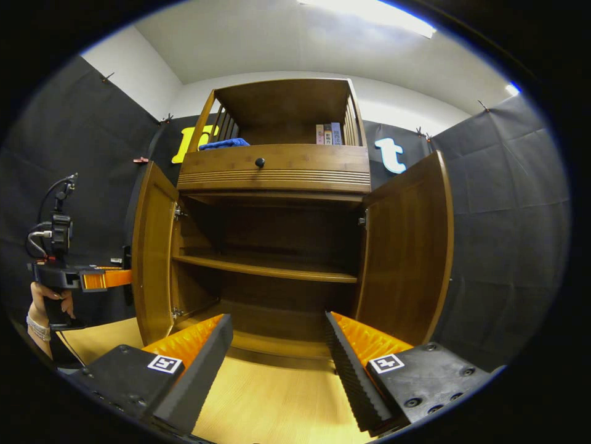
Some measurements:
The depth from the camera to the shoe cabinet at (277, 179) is 0.536 m.
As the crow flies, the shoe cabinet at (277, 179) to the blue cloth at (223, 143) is 0.290 m.
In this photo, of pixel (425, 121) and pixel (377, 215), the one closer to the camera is pixel (377, 215).
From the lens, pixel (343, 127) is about 0.922 m away.
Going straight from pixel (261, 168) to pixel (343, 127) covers 0.652 m.
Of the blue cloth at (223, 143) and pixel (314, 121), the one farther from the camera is pixel (314, 121).
